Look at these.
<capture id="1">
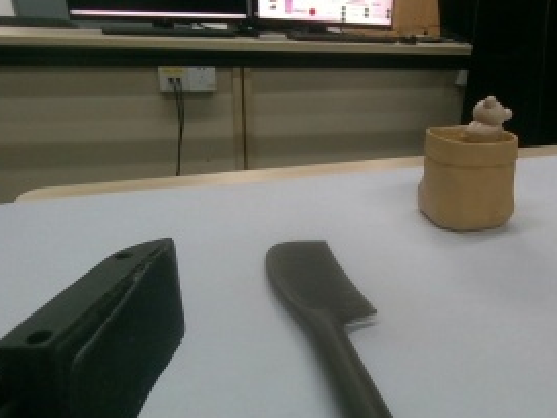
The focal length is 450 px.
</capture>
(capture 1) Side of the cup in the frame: right.
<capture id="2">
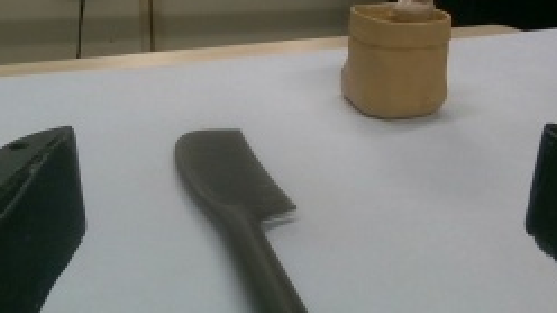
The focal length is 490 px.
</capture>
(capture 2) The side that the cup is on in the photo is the right.
